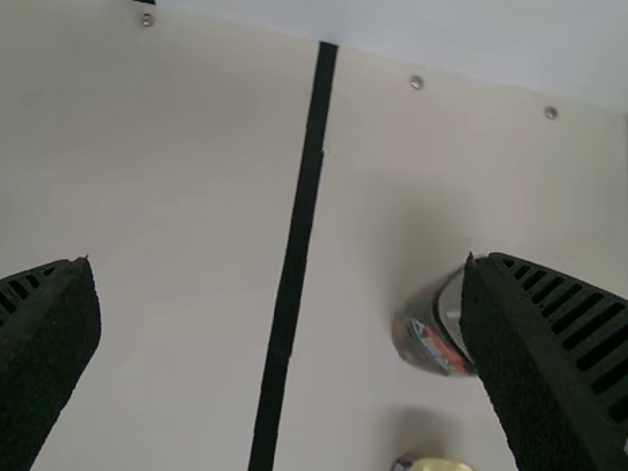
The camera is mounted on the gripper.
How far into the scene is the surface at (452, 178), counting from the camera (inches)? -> 19.1
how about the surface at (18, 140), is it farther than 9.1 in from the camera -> Yes.
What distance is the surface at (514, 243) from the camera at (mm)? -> 477
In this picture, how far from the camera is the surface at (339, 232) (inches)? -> 17.8
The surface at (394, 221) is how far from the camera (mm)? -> 464
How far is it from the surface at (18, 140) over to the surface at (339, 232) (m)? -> 0.274
